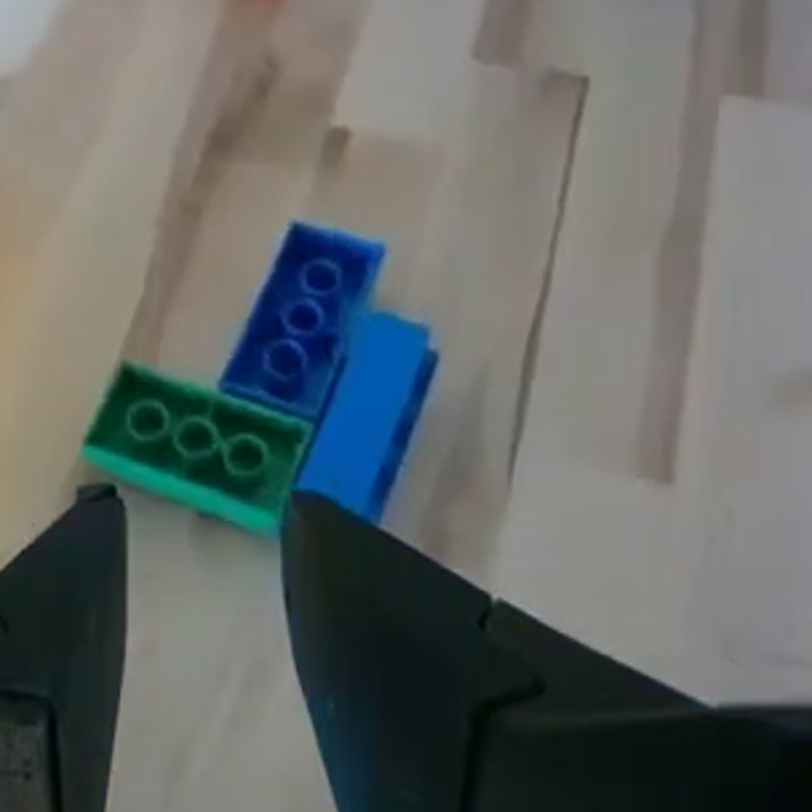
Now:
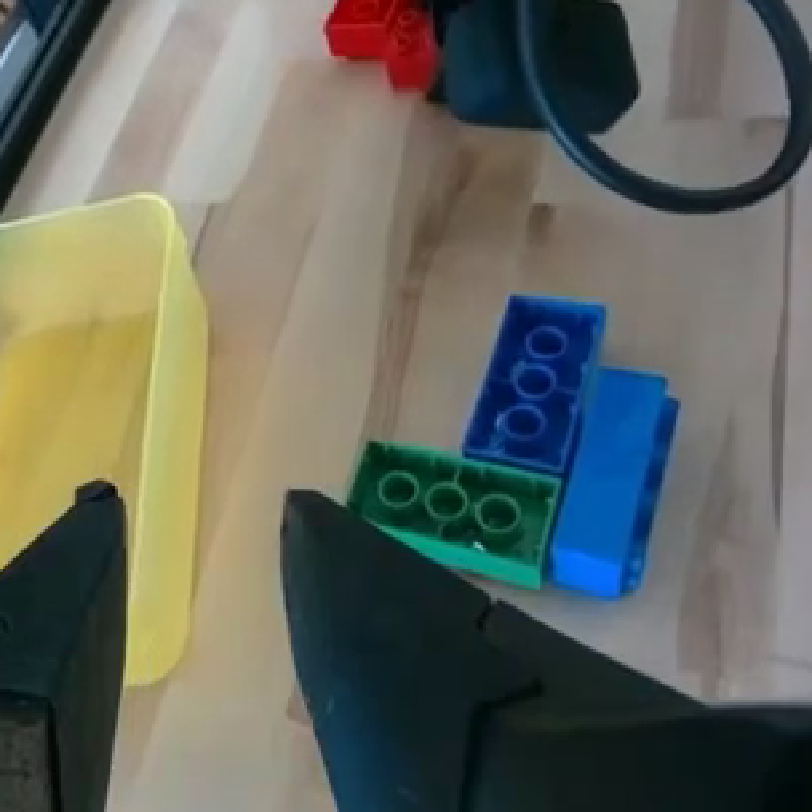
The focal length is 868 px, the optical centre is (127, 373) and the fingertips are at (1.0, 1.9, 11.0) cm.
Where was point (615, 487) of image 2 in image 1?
[365, 438]
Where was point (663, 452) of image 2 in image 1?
[416, 406]
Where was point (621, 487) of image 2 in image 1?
[370, 438]
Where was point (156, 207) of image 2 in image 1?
out of view
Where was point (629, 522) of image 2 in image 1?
[372, 475]
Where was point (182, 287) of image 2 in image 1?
out of view
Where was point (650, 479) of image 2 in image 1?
[399, 432]
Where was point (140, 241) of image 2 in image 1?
out of view
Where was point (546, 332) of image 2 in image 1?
[322, 266]
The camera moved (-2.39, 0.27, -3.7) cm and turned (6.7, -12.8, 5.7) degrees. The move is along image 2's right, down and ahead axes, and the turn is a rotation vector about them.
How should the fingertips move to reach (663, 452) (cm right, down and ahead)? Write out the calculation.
Same point in image 1: (416, 406)
Lens distortion: small
Corrected for the turn = (416, 406) rotated by (-6.7, 12.8, -5.7) degrees = (665, 475)
Shift in y = 475 - 452 = 23 px
Pixels from centre = 475 - 373 = 102 px
Depth = (focal length × move down - pixels from centre × move ahead) / shift = (868 × 0.27 - 102 × (-3.7)) / 23 = (234.36 - (-377.4)) / 23 = 611.76 / 23 = 26.6 cm
Right of the camera ≈ 16.6 cm
Down from the camera ≈ 2.5 cm
From the fingertips = (right, down, depth) - fingertips = (16.6, 2.5, 26.6) - (1.0, 1.9, 11.0) = (15.6, 0.6, 15.6) cm
If I closed now, would that point be between the fingertips? no
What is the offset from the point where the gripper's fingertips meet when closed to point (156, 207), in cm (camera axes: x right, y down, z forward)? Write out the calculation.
Same point in image 1: out of view, so can't triangulate
Estimated depth ≈ 34.1 cm
Right of the camera = (x - centre x) × depth / focal length = (156 - 127) × 34.1 / 868 = 1.1 cm
Down from the camera = (y - centre y) × depth / focal length = (207 - 373) × 34.1 / 868 = -6.5 cm
From the fingertips = (right, down, depth) - fingertips = (1.1, -6.5, 34.1) - (1.0, 1.9, 11.0) = (0.1, -8.4, 23.1) cm
If I closed now, would that point be between the fingertips? no
